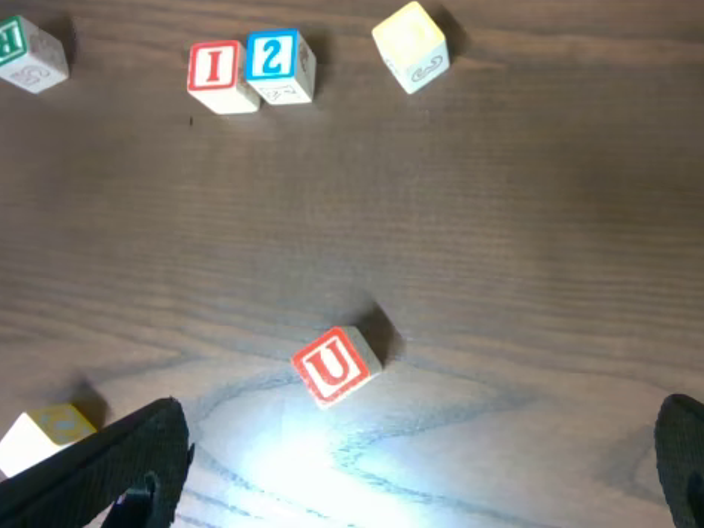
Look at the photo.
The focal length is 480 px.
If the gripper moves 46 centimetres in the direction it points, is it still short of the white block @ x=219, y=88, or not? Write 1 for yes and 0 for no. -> 0
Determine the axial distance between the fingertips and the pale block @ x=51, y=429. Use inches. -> 5.1
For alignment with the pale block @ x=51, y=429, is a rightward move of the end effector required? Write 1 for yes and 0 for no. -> 0
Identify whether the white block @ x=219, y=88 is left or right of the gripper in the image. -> left
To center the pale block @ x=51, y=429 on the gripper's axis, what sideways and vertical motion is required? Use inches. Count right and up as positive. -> -8.0, -4.9
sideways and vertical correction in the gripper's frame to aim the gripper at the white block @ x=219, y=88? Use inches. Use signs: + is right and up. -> -4.4, 1.8
